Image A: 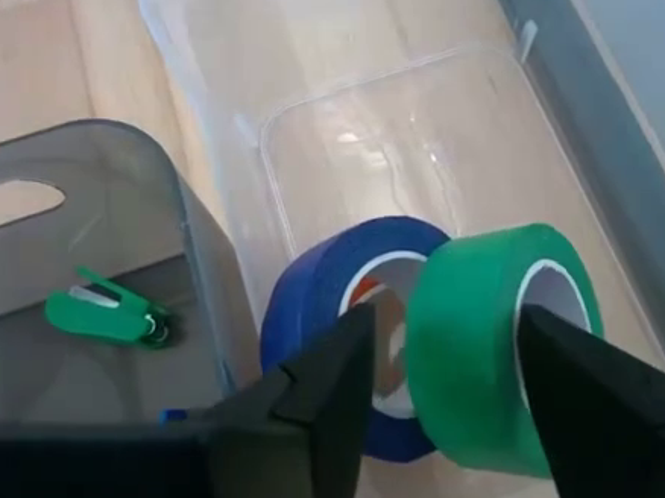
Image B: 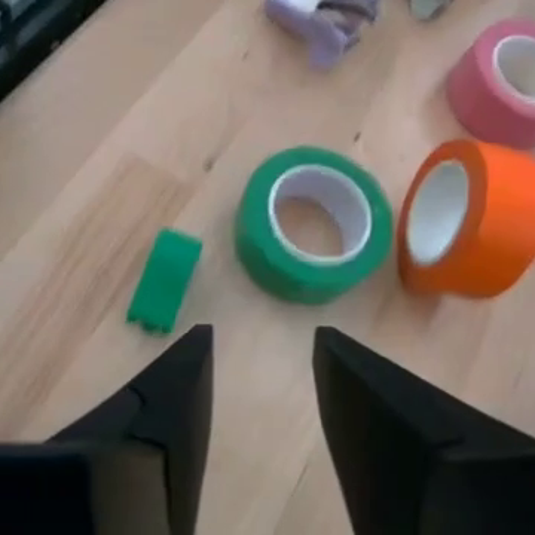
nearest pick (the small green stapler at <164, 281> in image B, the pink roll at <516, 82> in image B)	The small green stapler.
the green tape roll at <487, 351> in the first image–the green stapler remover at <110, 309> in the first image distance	5 in.
